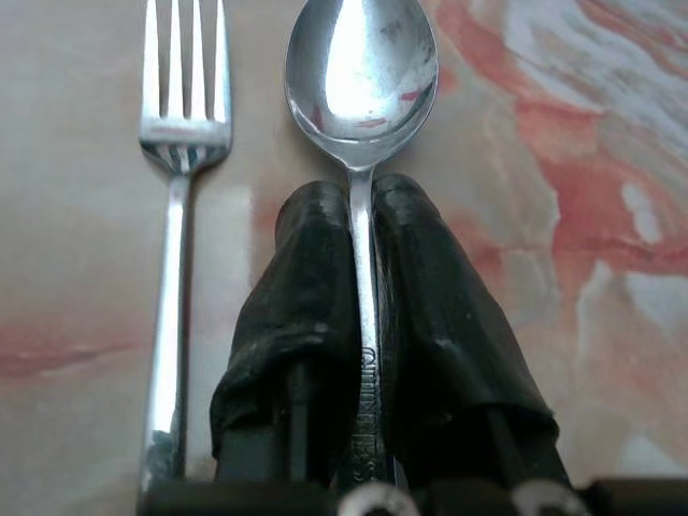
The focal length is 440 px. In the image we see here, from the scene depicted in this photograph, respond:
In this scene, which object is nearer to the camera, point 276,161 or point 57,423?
point 57,423

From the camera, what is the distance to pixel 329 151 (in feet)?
0.37

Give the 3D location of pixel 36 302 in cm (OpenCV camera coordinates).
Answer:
(-6.2, 0.9, 8.7)

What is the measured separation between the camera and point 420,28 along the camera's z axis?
0.382ft

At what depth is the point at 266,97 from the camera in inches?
4.98

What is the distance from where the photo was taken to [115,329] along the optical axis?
8.7 centimetres

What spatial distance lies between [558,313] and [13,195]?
137 millimetres

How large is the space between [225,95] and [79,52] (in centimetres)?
4.6

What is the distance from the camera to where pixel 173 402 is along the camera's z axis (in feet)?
0.27

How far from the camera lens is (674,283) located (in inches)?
5.06

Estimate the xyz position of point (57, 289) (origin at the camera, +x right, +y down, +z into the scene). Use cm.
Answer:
(-5.9, 0.7, 8.9)

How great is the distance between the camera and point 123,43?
0.421 feet

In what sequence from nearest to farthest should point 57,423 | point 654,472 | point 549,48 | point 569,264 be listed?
point 57,423 → point 654,472 → point 569,264 → point 549,48

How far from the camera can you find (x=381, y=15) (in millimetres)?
114

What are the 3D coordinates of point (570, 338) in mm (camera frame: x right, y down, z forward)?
(60, 21, 112)

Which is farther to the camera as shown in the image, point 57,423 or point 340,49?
point 340,49

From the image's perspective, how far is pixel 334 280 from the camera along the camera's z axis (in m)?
0.07

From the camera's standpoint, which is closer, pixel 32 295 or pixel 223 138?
pixel 32 295

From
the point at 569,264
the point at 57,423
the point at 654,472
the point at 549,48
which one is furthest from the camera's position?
the point at 549,48

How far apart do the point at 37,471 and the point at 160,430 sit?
20mm

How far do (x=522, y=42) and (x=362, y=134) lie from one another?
0.12 meters

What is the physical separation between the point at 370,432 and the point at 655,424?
0.08m

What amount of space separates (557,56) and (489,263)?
0.12 metres
